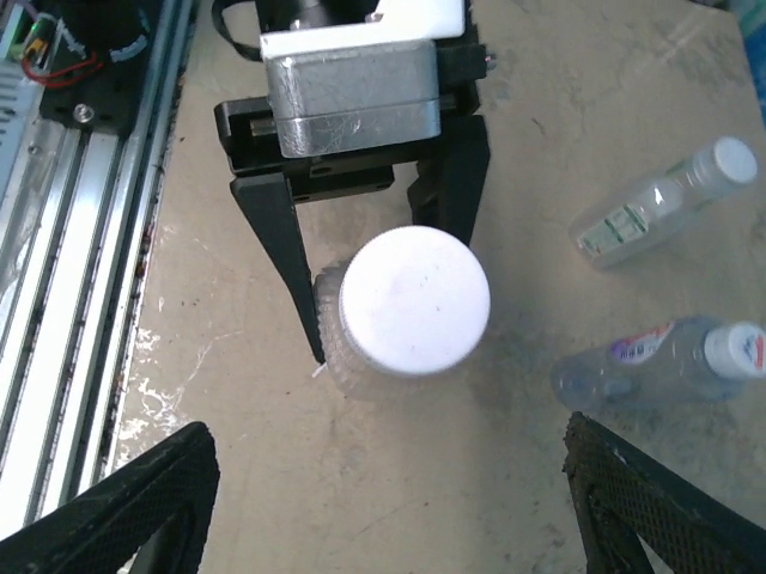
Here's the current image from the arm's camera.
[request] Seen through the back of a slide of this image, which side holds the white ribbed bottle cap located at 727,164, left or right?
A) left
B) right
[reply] A
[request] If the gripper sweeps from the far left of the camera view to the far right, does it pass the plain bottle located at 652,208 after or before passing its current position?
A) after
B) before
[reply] A
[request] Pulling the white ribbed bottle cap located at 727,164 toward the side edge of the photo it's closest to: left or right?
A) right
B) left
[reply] A
